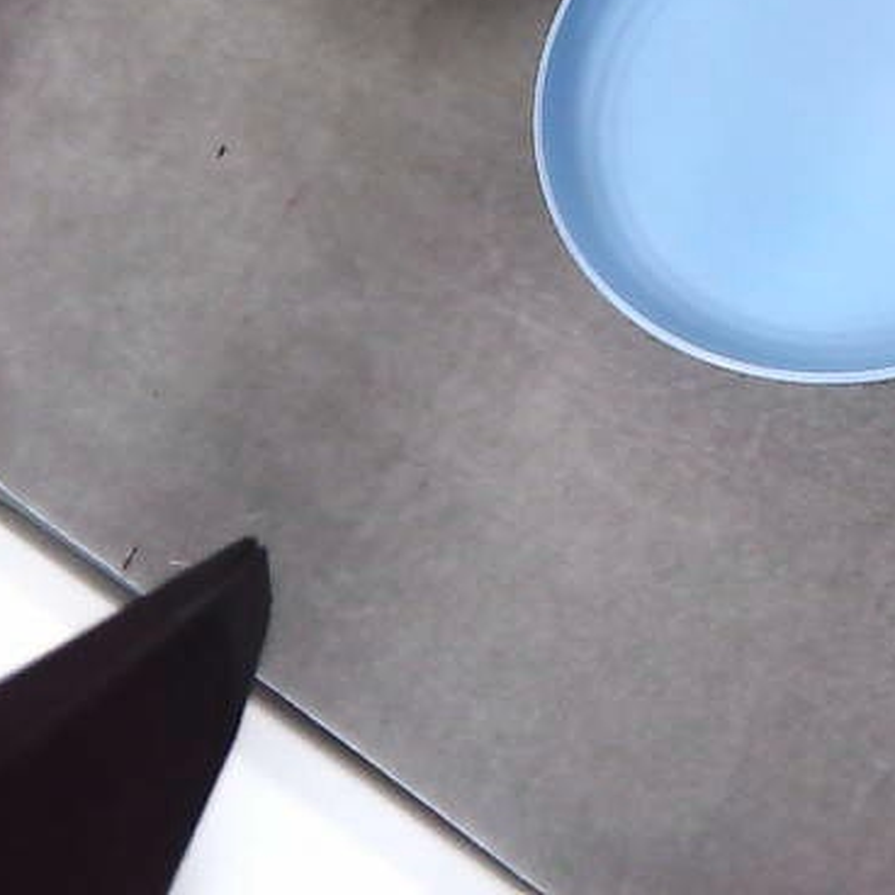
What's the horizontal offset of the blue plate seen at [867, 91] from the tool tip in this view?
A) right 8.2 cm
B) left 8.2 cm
A
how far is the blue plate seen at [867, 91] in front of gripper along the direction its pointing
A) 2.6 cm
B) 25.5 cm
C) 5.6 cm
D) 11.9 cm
B
